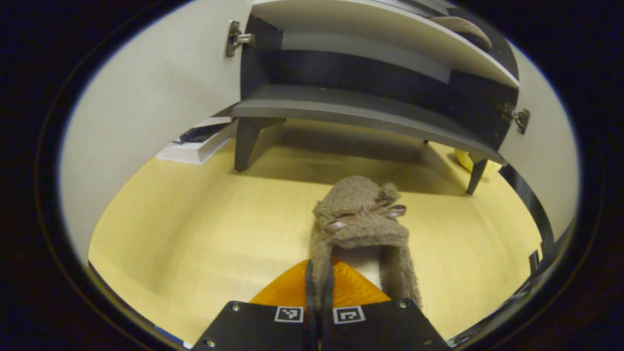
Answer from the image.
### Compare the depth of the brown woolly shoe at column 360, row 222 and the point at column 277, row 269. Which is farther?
The point at column 277, row 269.

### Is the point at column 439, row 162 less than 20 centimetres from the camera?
No.

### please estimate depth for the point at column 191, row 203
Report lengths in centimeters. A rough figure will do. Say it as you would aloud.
Twenty centimetres.

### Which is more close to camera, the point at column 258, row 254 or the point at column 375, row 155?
The point at column 258, row 254.

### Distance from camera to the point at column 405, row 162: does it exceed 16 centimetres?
Yes.

